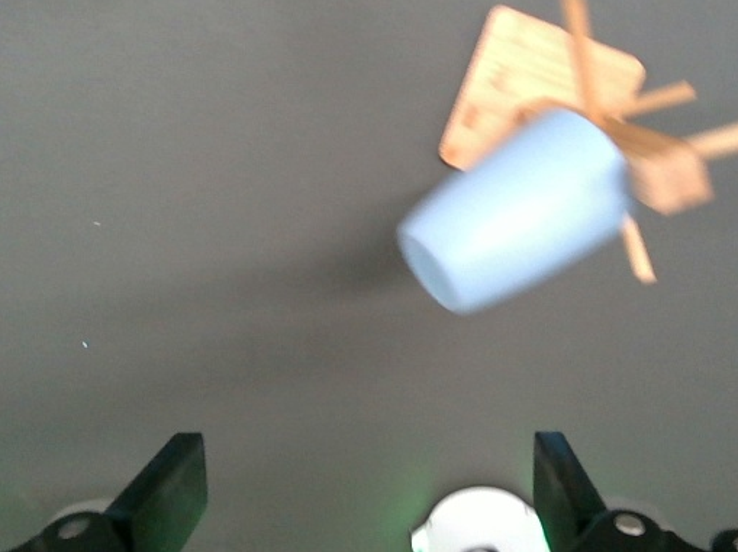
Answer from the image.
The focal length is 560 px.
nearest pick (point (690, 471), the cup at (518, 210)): The cup at (518, 210)
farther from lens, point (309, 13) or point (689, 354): Point (689, 354)
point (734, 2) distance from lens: 51.0 centimeters
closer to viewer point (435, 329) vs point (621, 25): Point (621, 25)
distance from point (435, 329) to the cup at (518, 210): 39.0 centimeters
